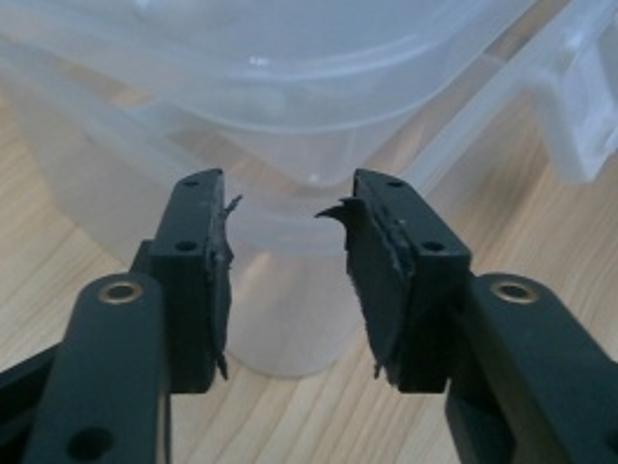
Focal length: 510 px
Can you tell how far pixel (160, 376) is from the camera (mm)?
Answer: 59mm.
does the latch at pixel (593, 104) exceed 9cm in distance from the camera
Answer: Yes.
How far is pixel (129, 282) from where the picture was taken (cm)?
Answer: 8cm.
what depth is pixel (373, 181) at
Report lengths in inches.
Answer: 4in.
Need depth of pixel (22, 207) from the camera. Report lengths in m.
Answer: 0.24m.
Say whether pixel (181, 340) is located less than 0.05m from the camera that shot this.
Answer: No.
